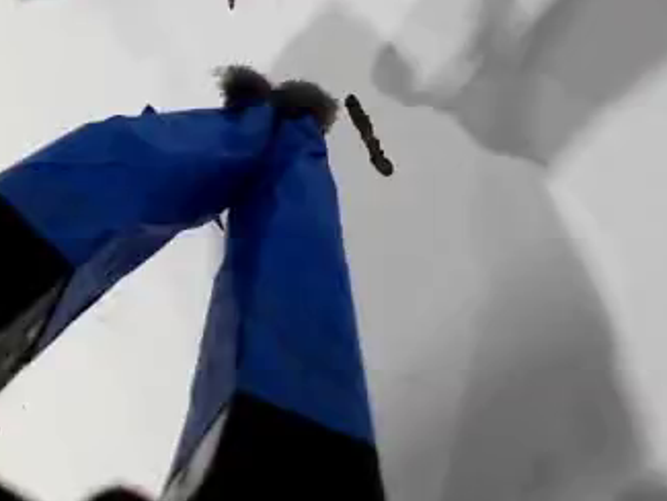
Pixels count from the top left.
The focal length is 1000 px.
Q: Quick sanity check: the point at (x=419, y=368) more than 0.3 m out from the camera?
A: no
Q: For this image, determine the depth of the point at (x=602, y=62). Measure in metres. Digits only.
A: 0.155
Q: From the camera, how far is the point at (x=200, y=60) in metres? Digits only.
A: 0.192
